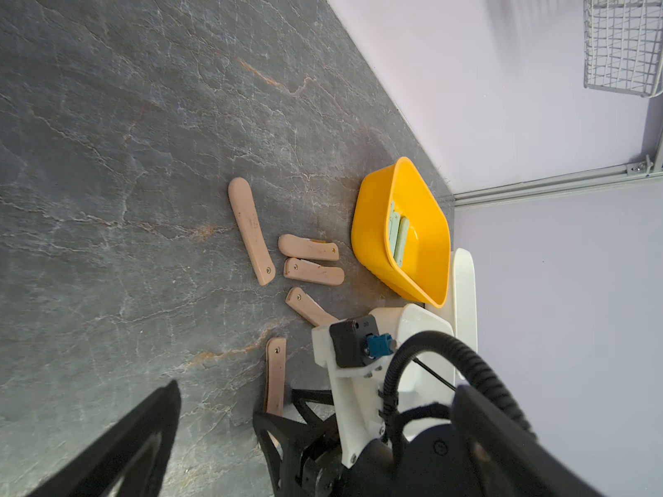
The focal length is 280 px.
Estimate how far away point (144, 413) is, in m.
0.078
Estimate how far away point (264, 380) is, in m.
0.280
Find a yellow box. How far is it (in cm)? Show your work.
Pixel: (431, 268)
Edge pixels: (365, 176), (441, 306)
Span in the image = sqrt((441 - 365)^2 + (306 - 176)^2) = 151 px
True span: about 25.8 cm
Depth = focal length * true span / span in the image = 280 * 25.8 / 151 = 47.8 cm
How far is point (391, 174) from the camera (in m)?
0.377
